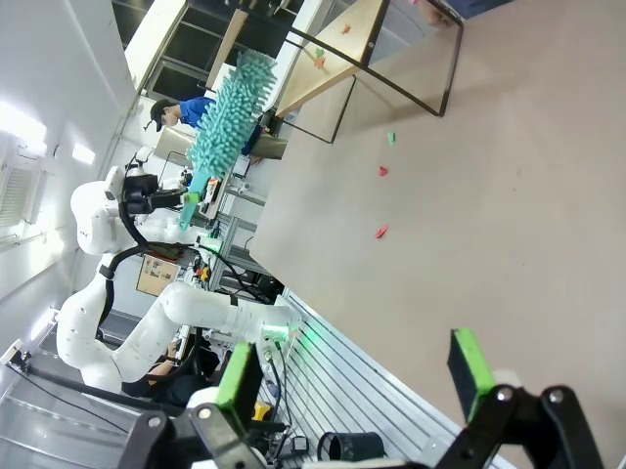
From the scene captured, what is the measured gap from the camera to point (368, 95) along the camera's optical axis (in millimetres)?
743

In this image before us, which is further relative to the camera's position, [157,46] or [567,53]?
[157,46]

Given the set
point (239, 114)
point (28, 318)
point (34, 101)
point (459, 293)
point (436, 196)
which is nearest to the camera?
point (459, 293)

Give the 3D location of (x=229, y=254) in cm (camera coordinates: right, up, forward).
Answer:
(-53.4, -6.4, 242.0)

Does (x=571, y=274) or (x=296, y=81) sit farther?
(x=296, y=81)

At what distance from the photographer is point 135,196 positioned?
68.2cm

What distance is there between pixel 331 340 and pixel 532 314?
1.948ft

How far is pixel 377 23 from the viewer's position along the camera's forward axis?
0.43 metres

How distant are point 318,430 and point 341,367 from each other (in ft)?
0.55

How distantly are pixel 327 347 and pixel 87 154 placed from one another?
4382mm

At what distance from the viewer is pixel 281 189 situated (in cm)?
106.2

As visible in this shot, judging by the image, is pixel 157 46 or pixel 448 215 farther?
pixel 157 46

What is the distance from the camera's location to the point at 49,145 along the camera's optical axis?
2.70m

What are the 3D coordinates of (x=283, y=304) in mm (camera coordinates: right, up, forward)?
(-75, -189, 1124)

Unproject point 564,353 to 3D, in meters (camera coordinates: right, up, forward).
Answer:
(0.227, -0.095, 0.245)

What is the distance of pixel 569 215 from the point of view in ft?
0.91

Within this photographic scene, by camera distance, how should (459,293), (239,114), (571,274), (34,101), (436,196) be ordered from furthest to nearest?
1. (34,101)
2. (239,114)
3. (436,196)
4. (459,293)
5. (571,274)

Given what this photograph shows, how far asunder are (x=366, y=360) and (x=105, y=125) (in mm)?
4776

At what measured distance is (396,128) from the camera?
23.76 inches

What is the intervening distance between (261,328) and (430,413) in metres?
0.60

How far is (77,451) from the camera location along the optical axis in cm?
249.5

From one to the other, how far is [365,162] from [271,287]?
2.00 metres

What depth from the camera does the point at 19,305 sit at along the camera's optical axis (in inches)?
123.50
